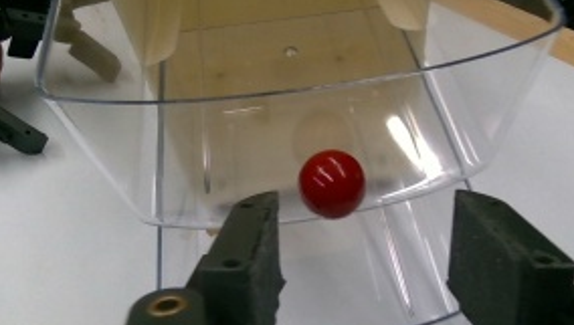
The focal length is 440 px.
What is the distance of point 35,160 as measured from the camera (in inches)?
12.64

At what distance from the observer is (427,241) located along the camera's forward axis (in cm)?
23.0

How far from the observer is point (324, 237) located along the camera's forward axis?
0.241m

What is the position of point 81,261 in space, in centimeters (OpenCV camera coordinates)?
(-11.2, 5.5, 24.9)

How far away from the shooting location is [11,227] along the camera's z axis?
27.4cm

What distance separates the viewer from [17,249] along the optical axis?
261mm

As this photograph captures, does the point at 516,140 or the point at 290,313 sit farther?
the point at 516,140

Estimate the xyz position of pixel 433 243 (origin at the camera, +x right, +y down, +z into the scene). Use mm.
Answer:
(80, 44, 229)

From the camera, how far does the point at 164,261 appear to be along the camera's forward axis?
0.793ft

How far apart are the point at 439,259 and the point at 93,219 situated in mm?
202

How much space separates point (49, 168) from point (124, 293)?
0.427 ft

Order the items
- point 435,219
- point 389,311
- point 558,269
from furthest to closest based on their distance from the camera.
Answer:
point 435,219
point 389,311
point 558,269

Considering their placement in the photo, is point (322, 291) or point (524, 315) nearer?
point (524, 315)

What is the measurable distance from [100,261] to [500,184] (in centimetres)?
23.5

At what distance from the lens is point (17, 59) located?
437 mm

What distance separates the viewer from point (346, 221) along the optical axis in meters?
0.247

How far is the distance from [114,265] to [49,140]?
0.463 ft

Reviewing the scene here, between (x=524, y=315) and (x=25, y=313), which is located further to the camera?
(x=25, y=313)

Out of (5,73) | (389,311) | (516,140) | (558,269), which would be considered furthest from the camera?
(5,73)

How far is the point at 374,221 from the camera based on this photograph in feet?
0.802

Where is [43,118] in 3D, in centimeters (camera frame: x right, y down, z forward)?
(-18.7, -3.3, 36.0)

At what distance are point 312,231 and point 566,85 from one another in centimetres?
23.9

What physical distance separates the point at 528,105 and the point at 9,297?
348 millimetres
